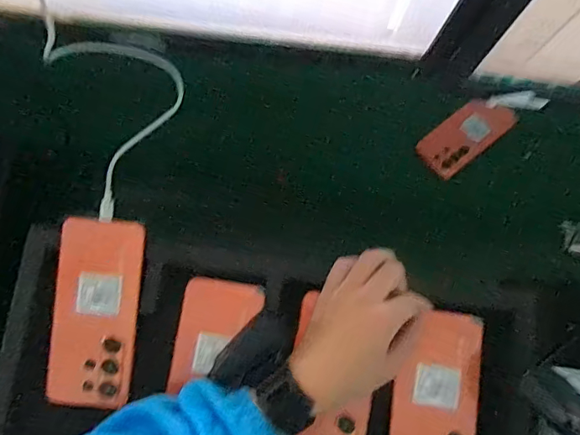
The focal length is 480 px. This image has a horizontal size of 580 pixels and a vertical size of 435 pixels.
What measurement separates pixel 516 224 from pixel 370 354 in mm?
571

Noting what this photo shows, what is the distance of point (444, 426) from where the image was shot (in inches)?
17.32

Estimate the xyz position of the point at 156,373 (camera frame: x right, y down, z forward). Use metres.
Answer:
(-0.125, 0.147, 0.455)

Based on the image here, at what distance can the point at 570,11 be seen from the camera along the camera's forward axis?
0.849 ft

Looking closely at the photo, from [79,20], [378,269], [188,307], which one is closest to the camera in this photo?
[79,20]

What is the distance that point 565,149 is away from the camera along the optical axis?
79.3cm

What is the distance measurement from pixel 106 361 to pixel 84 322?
42 millimetres

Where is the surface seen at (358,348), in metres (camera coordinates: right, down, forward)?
(0.058, 0.110, 0.401)

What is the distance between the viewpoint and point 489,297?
2.833 feet

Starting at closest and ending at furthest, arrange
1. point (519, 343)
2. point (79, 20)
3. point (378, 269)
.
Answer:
point (79, 20), point (378, 269), point (519, 343)

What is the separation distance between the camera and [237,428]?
14.60 inches

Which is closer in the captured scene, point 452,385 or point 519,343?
point 452,385

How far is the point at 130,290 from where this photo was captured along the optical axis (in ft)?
1.511

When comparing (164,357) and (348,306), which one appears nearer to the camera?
(348,306)

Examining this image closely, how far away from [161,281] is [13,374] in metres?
0.162

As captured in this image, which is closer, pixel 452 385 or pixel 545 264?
pixel 452 385

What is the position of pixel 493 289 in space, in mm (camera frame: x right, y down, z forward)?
(367, 129, 862)

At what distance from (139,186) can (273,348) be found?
203 millimetres

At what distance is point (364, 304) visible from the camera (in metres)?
0.408

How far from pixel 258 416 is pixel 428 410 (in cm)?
16.6

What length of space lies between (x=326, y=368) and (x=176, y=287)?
17.1 cm

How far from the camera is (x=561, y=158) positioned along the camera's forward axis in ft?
2.621

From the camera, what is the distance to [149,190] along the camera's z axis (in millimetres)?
474
